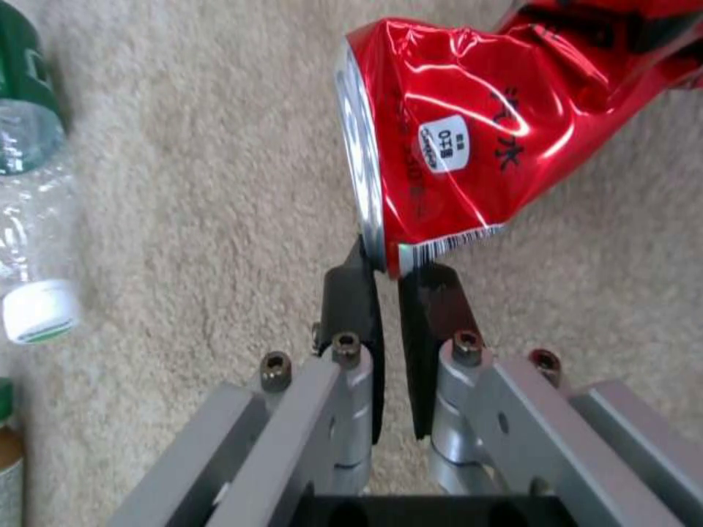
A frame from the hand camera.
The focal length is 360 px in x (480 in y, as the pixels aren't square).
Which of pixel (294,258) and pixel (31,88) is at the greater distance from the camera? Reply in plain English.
Ranking pixel (294,258) and pixel (31,88) by depth, the farther comes out as pixel (31,88).
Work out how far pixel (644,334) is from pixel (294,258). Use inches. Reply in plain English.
From pixel (644,334) to pixel (294,258) it is 5.4 inches.
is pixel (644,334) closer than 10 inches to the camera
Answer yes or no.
yes
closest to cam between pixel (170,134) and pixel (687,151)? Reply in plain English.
Weighing pixel (170,134) against pixel (687,151) for camera distance, the nearer is pixel (687,151).
